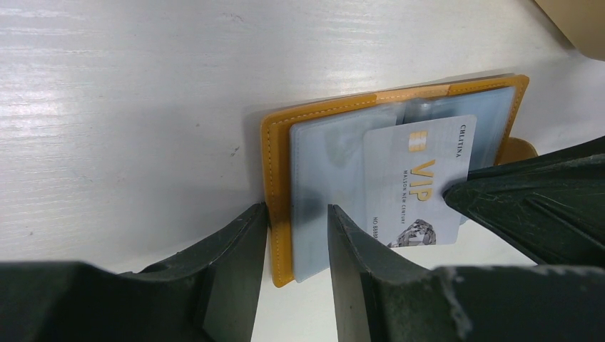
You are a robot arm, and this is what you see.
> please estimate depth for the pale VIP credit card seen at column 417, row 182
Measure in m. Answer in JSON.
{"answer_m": 0.164}
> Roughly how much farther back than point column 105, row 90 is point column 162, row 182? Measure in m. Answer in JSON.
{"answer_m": 0.024}
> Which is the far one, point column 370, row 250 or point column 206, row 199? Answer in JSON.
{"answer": "point column 206, row 199"}
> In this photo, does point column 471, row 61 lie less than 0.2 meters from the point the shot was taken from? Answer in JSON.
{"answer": true}
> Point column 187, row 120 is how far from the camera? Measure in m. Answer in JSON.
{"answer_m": 0.115}
